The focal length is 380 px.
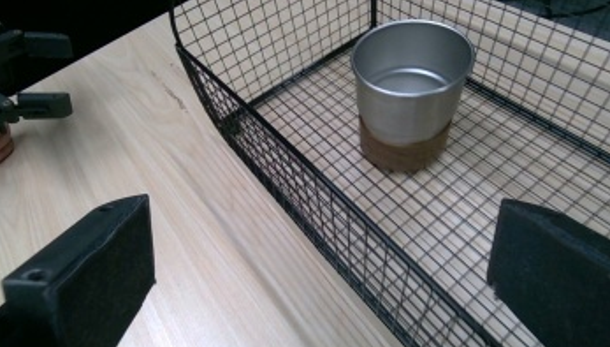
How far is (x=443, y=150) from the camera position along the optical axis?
1.047ft

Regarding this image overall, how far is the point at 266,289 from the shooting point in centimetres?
27.1

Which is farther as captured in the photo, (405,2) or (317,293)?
(405,2)

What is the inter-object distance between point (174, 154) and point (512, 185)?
0.954 feet

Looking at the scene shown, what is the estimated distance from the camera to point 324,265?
0.277 meters

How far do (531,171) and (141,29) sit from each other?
0.495 metres

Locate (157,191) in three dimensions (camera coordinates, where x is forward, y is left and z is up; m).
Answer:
(0.340, 0.135, -0.016)

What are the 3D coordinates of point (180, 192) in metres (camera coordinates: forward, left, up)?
(0.335, 0.112, -0.017)

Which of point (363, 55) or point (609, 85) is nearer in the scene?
point (363, 55)

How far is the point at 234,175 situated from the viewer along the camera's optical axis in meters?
0.338

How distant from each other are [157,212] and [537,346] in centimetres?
29.0

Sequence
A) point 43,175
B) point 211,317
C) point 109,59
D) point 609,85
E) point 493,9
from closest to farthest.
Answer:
point 211,317 < point 609,85 < point 43,175 < point 493,9 < point 109,59

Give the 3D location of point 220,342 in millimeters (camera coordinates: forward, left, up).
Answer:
(253, 57, -114)

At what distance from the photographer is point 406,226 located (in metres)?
0.285

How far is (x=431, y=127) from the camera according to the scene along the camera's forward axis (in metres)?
0.267

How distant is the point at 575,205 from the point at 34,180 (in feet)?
1.554

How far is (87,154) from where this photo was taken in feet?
1.256

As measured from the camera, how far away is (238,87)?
412mm

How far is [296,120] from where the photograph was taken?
365 mm

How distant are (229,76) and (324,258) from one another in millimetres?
241

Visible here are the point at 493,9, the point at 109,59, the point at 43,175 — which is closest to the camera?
the point at 43,175

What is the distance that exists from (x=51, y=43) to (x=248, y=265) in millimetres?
315
